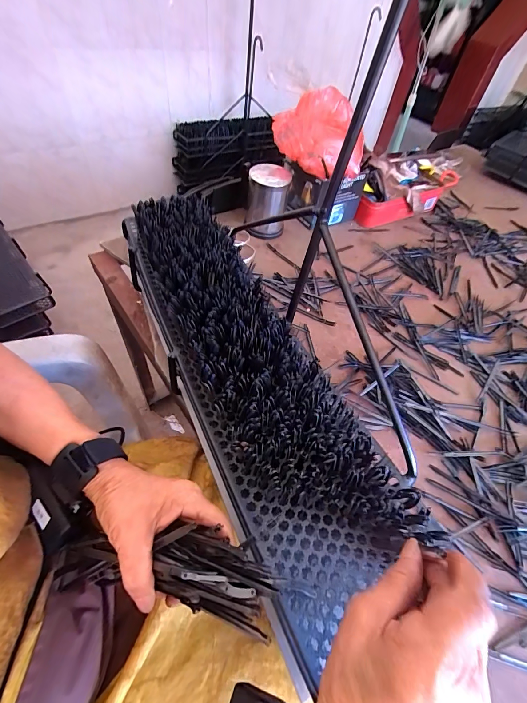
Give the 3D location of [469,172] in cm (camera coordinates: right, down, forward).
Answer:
(60.8, -52.9, 96.2)

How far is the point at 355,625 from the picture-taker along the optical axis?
0.168m

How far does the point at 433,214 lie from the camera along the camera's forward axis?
81.6cm

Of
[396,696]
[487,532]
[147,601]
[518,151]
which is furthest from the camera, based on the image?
[518,151]

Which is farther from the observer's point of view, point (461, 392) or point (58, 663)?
point (461, 392)

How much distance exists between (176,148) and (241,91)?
1.218ft

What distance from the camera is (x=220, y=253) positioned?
1.411 feet

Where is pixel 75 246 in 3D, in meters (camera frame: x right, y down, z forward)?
(-0.779, -0.434, 1.349)

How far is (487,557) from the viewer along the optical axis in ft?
1.169

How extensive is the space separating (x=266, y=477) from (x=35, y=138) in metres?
1.442

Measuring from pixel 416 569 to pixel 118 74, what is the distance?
1.536 meters

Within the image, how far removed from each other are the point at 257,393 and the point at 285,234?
511 mm

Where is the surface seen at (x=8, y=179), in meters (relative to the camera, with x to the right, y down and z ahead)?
(-0.909, -0.613, 1.157)

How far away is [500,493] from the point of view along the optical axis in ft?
1.319

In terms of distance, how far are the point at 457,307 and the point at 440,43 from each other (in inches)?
70.96

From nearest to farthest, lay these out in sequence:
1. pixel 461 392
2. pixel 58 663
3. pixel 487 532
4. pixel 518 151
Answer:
pixel 58 663 → pixel 487 532 → pixel 461 392 → pixel 518 151

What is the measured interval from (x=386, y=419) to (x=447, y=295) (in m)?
0.337

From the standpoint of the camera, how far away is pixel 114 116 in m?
1.191

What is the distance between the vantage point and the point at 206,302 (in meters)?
0.368

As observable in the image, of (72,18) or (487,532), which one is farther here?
(72,18)

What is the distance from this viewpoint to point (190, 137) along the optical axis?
4.558 feet

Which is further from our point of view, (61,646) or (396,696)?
(61,646)

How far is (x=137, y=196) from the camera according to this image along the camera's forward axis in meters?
1.427
